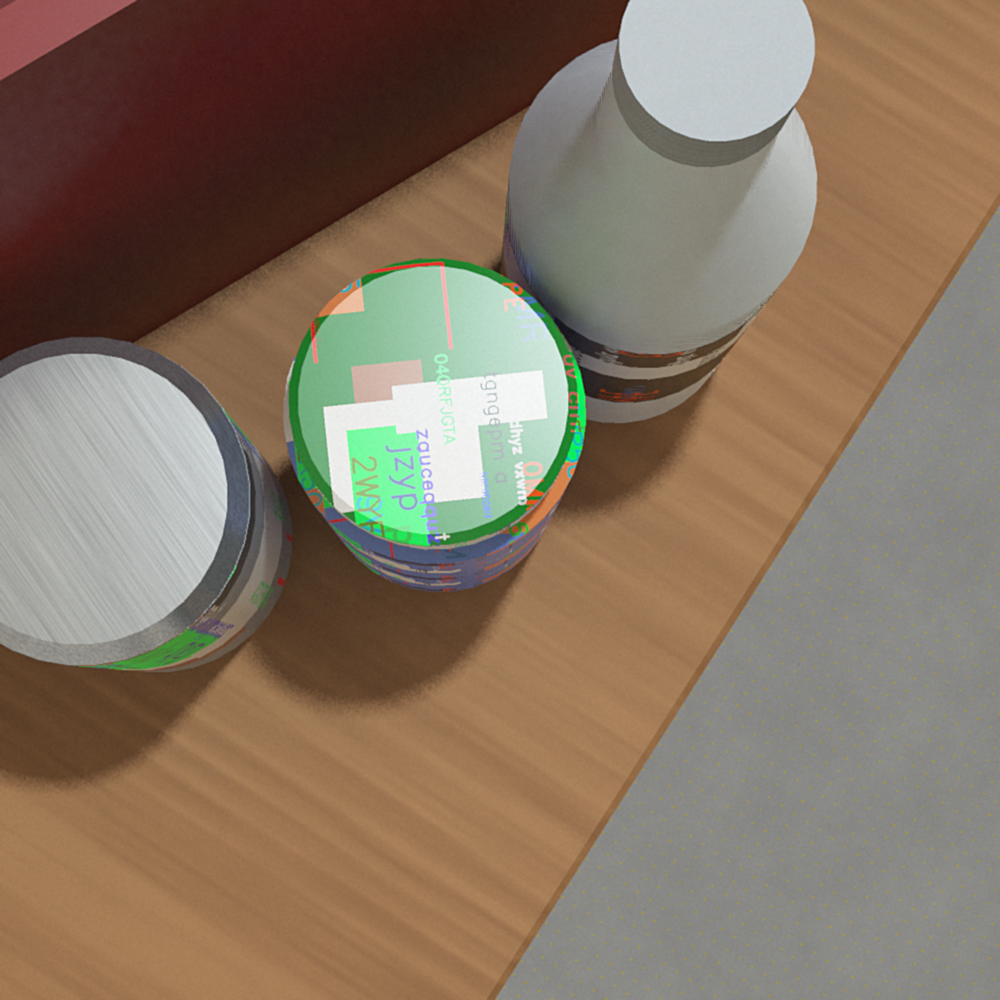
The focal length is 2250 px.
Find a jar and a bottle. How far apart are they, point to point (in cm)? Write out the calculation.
Jar: pixel (435, 421), depth ≈ 42.7 cm
Bottle: pixel (664, 194), depth ≈ 38.2 cm
Offset in the image plane ≈ 5.5 cm
Depth offset = 42.7 − 38.2 = 4.5 cm
Total distance = √(offset in the image plane² + depth offset²) = √(5.5² + 4.5²) = 7.1 cm
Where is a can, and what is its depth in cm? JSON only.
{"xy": [130, 512], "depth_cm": 44.6}
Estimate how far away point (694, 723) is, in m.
1.377
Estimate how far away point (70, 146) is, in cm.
40.2
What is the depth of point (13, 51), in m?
0.354
